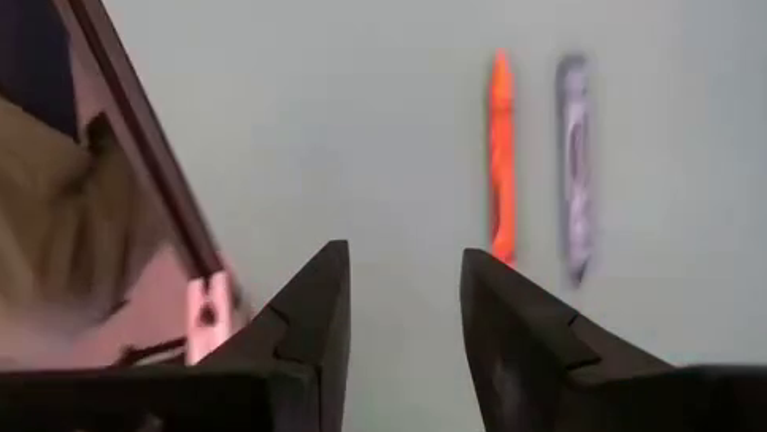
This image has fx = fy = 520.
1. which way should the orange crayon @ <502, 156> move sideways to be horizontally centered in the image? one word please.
Left
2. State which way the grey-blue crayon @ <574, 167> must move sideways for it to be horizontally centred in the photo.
Left
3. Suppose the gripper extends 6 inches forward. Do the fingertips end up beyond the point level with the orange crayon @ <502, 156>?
Yes
